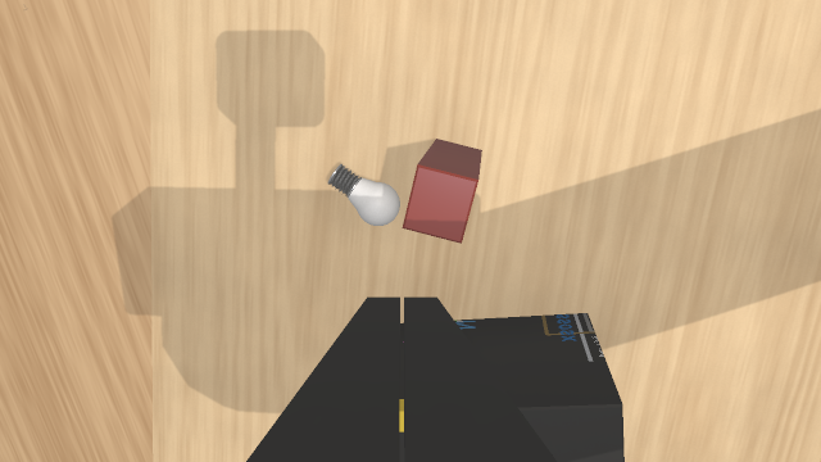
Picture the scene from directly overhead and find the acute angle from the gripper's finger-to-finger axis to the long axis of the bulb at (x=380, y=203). roughly 34 deg
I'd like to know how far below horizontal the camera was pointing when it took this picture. roughly 74 deg
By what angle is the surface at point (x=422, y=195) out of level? roughly 0 deg
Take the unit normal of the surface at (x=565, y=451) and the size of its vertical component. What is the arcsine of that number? roughly 90 deg
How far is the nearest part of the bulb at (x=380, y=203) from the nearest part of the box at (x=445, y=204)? roughly 1.2 centimetres
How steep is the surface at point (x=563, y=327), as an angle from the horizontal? roughly 90 deg
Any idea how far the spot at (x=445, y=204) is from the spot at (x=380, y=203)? roughly 7.0 centimetres
